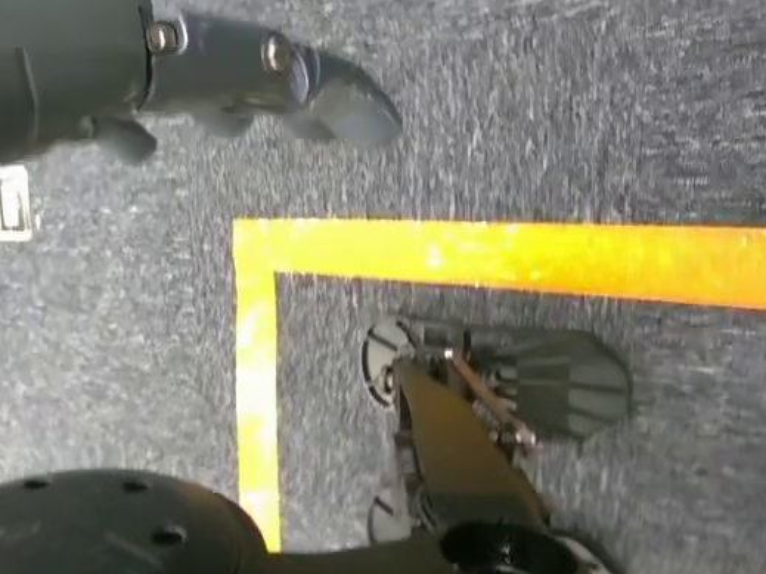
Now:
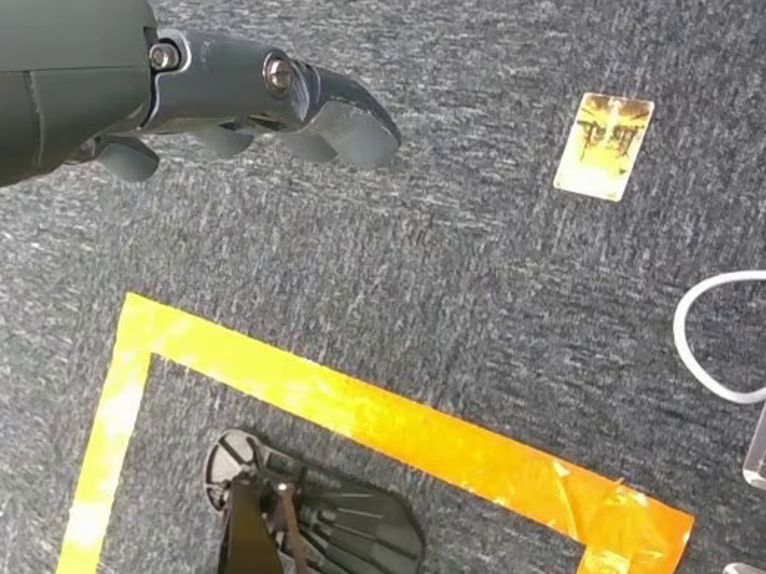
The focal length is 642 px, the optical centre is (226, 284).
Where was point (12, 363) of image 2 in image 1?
[143, 330]
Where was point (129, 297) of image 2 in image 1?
[236, 224]
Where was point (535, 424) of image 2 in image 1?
[727, 199]
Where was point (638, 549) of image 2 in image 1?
out of view
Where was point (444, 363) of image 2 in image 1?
[595, 170]
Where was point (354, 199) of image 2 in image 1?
[441, 35]
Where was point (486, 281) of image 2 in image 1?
[618, 61]
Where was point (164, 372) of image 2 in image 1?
[292, 288]
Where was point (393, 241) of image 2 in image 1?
[497, 61]
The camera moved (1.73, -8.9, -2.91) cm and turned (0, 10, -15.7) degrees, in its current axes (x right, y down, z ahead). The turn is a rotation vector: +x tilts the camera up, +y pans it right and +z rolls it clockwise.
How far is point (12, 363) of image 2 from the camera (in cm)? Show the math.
In image 1: (143, 330)
Lens distortion: small
Corrected for the turn = (143, 330) rotated by (0, -10, 15.7) degrees = (17, 291)
Disparity in y = 291 - 363 = -72 px
Pixels from centre = 291 - 284 = 7 px
Depth = (focal length * move down - pixels from centre * move ahead) / disparity = (642 * (-8.9) - 7 * (-2.91)) / (-72) = (-5713.8 - (-20.37)) / (-72) = -5693.43 / (-72) = 79.1 cm
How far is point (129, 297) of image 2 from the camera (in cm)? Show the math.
In image 1: (236, 224)
Lens distortion: small
Corrected for the turn = (236, 224) rotated by (0, -10, 15.7) degrees = (141, 213)
Disparity in y = 213 - 297 = -84 px
Pixels from centre = 213 - 284 = -71 px
Depth = (focal length * move down - pixels from centre * move ahead) / disparity = (642 * (-8.9) - (-71) * (-2.91)) / (-84) = (-5713.8 - 206.61) / (-84) = -5920.41 / (-84) = 70.5 cm
